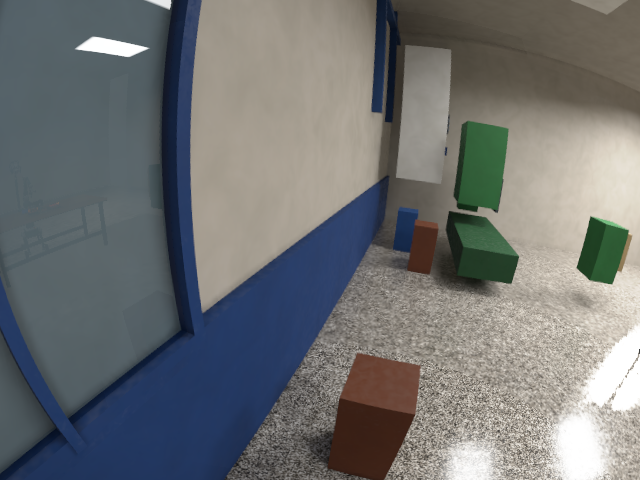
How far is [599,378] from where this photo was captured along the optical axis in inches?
71.19

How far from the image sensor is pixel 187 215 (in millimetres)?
875

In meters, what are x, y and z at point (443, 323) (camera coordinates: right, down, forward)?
(1.330, 0.899, 2.943)

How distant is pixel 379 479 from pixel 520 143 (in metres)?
6.879

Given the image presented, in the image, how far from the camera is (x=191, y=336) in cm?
97.7

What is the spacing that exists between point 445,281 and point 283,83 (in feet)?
11.431

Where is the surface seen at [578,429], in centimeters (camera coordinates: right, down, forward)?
(203.1, 148.9, 136.5)

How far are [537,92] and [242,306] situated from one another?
737.3 cm

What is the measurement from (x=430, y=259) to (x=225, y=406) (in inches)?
138.50

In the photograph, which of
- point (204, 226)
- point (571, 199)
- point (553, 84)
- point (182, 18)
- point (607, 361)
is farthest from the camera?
point (571, 199)

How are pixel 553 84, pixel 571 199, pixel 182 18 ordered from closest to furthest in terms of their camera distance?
pixel 182 18 < pixel 553 84 < pixel 571 199

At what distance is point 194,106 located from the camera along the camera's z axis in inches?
34.73

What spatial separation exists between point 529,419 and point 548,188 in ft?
19.538

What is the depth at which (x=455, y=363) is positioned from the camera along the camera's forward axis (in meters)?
2.325

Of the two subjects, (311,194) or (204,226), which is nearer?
(204,226)

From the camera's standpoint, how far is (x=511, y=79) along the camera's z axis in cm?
506.5

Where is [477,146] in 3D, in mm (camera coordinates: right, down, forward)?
(2487, -1476, 4105)

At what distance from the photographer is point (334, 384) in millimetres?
2108

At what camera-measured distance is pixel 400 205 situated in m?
6.837

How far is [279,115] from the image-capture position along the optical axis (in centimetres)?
146.5

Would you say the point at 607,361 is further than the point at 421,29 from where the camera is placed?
No

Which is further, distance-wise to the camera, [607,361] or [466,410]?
[607,361]

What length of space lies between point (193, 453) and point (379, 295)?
282.6 cm
